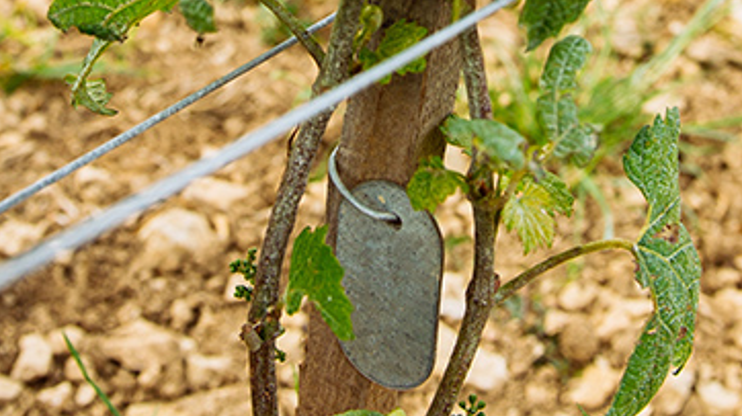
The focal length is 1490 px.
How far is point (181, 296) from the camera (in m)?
0.965
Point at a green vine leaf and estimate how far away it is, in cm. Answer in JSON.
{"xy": [658, 277], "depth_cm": 53.8}
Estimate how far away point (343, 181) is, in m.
0.569
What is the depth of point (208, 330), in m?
0.945
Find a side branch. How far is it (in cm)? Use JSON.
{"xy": [273, 263], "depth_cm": 52.4}
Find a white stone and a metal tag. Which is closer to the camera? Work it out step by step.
White stone: pixel (177, 240), depth ≈ 98.5 cm
Metal tag: pixel (390, 285), depth ≈ 57.1 cm
Depths: 57.1 < 98.5
Closer to the camera: metal tag
